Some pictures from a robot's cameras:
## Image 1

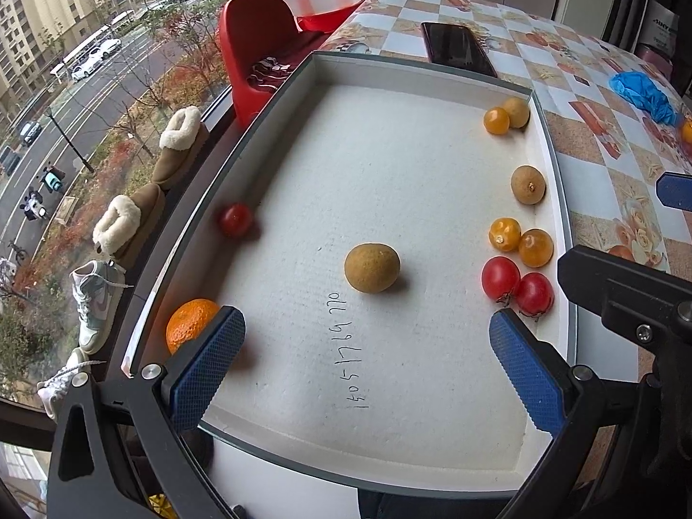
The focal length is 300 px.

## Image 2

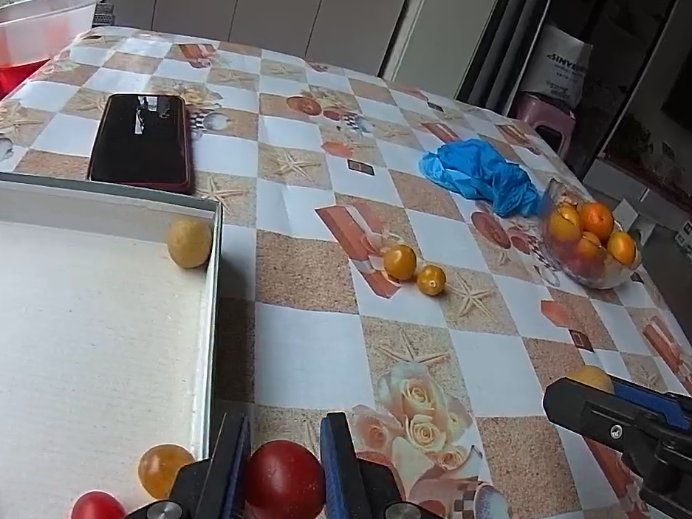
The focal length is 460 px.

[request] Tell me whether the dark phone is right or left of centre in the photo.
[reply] Left.
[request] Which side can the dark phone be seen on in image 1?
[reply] Right.
